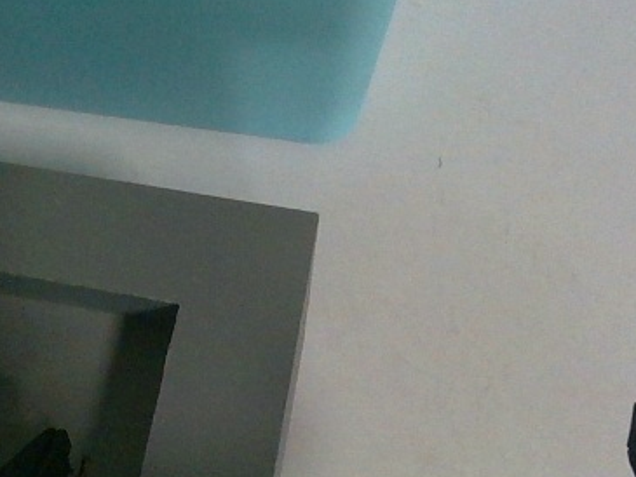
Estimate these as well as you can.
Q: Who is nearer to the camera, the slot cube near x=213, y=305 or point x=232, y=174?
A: the slot cube near x=213, y=305
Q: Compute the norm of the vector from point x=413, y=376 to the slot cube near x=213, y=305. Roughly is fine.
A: around 11 centimetres
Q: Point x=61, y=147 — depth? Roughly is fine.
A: around 22 centimetres
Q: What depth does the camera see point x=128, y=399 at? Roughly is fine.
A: around 11 centimetres
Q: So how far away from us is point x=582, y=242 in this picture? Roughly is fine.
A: around 22 centimetres
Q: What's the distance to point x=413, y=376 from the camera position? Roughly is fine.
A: around 20 centimetres
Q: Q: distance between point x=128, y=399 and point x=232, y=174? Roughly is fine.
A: around 12 centimetres
